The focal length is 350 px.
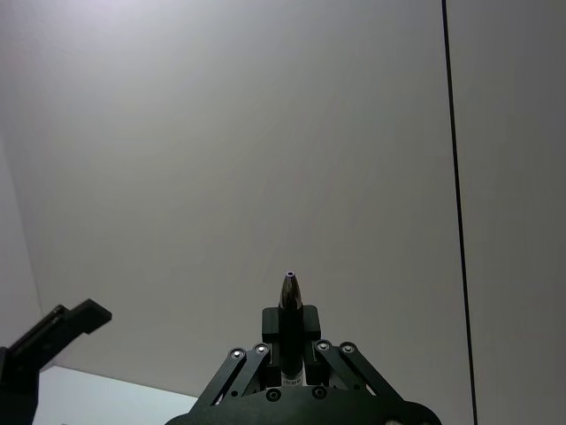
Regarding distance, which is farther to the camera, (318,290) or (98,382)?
(98,382)

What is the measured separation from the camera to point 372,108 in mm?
450

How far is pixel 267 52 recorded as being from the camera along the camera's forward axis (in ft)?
1.62

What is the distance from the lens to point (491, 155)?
0.40 m

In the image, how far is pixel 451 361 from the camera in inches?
18.07

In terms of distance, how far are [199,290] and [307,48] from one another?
0.44 meters

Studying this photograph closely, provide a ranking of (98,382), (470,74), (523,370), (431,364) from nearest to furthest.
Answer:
1. (470,74)
2. (523,370)
3. (431,364)
4. (98,382)

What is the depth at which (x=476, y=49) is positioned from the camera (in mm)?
382

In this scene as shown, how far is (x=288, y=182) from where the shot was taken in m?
0.52

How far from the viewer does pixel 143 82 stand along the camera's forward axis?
0.59 m

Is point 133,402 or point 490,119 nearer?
point 490,119

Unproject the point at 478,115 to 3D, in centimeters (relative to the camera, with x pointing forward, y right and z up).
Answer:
(39.7, 22.6, 11.2)

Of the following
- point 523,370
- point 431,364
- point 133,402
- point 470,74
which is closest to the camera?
point 470,74

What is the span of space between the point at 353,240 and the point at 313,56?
25.8 centimetres

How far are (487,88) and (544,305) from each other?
0.26 m

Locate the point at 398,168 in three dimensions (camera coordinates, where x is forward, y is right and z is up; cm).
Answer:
(45.0, 15.2, 5.7)

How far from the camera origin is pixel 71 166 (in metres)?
0.72

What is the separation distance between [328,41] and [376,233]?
26.4 cm

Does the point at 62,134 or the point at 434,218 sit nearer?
the point at 434,218

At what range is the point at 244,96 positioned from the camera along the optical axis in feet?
1.72

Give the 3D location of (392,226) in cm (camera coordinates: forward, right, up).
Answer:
(46.5, 14.9, -1.8)

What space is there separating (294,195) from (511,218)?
27.8 cm

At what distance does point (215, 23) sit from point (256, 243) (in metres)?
0.34
